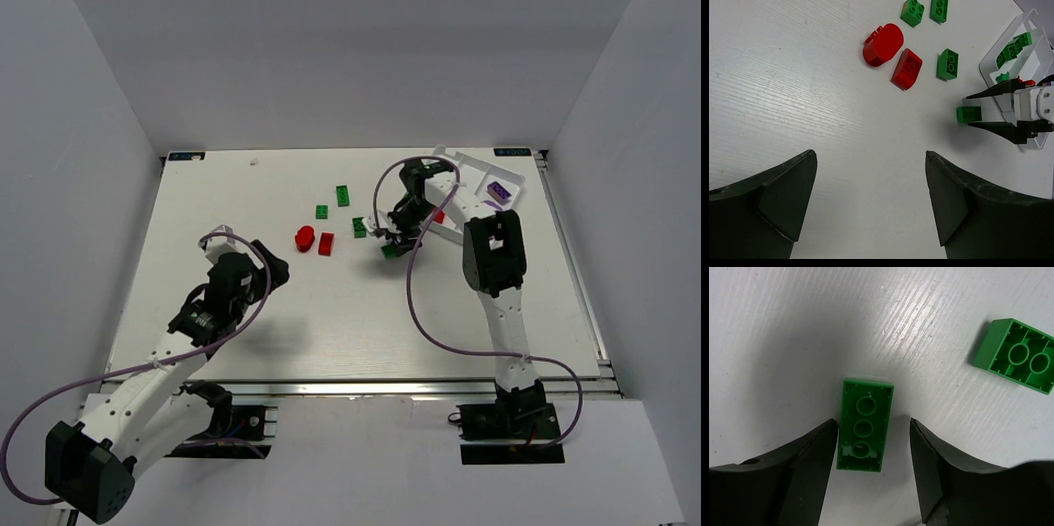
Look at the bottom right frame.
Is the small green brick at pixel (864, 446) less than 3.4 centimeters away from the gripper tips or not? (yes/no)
yes
